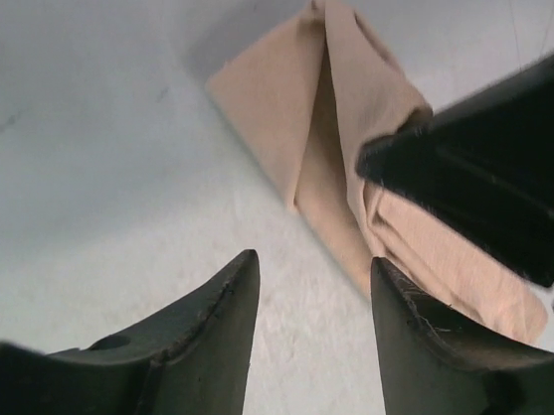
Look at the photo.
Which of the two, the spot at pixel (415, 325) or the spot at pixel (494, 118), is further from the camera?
the spot at pixel (494, 118)
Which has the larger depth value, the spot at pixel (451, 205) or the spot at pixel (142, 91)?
the spot at pixel (142, 91)
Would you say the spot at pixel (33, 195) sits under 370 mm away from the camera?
yep
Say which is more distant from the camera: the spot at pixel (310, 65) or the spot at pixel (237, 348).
the spot at pixel (310, 65)
